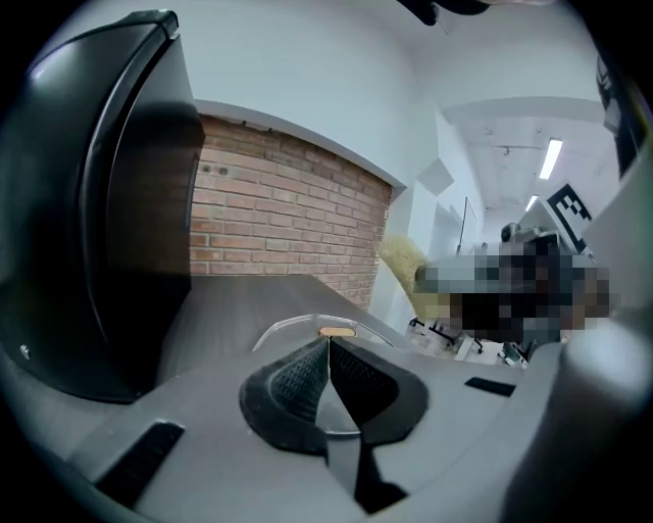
- How far away does pixel (x=228, y=243) sit from the point where this was shot in m? No need to be exact. Format: JSON
- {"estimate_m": 0.60}
- Say how far the lid located at (x=292, y=329) is from pixel (x=191, y=233). Measure in m. No need to be exact. Format: JSON
- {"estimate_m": 0.56}
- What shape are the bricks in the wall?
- The bricks are rectangular.
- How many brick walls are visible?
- There is one brick wall.
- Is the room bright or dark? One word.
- Bright
- Pick the nearer of pixel (x=220, y=315) and pixel (x=347, y=283). Format: JSON
- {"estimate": "pixel (x=220, y=315)"}
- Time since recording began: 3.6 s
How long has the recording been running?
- The recording has been running for 3.6 s.
- Relative to the camera, is the lid located at (x=292, y=329) farther off than pixel (x=191, y=233)? Format: JSON
- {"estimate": false}
